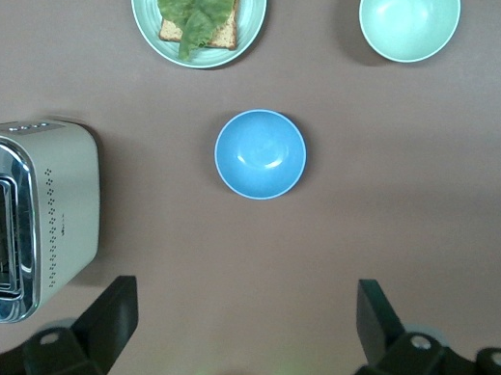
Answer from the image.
Input: What's the minimum gripper opening that fits around the blue bowl at (261,153), in inches?
Output: The blue bowl at (261,153) is approximately 5.4 inches in width.
